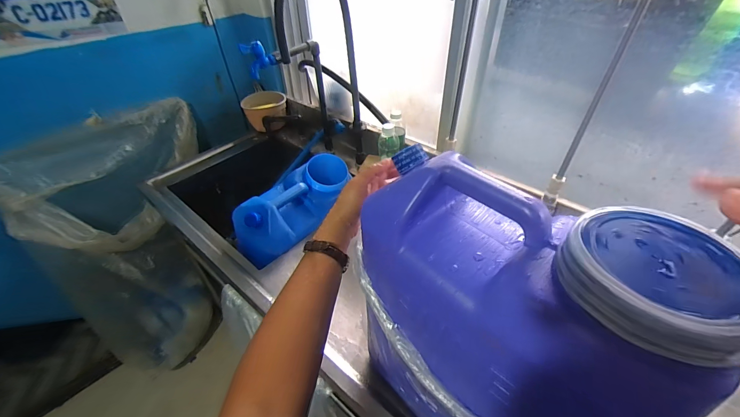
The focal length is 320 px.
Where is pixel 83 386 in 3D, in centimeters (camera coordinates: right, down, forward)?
(-114.3, 70.9, 127.3)

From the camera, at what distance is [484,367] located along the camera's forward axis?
0.959ft

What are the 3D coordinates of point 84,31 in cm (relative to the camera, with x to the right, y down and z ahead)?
(-84.5, -52.4, 94.2)

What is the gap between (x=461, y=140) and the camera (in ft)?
3.06

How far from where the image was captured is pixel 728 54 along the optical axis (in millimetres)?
1597

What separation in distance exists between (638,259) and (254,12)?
1.37 metres

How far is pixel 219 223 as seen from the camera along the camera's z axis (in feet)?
3.62

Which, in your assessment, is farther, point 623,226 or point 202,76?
point 202,76

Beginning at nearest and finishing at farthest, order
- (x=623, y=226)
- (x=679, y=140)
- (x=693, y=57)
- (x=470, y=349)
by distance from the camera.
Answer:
(x=623, y=226) < (x=470, y=349) < (x=679, y=140) < (x=693, y=57)

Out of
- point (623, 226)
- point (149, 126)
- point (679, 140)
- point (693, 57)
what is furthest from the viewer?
point (693, 57)

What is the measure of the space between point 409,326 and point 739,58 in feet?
7.66

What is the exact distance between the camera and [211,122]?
4.306ft

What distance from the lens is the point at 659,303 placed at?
19.8 cm

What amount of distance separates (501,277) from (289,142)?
1.14 meters

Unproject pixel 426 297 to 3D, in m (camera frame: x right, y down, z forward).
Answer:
(0.057, 0.090, 0.323)

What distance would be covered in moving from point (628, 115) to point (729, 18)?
65.22 inches

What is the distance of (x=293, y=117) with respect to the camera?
119.7 centimetres

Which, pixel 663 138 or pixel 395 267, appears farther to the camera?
pixel 663 138

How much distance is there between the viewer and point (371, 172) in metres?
0.42

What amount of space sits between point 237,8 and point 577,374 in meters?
1.41

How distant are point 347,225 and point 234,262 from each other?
0.46 m

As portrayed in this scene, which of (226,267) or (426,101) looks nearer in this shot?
(226,267)

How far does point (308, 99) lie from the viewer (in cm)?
136.5
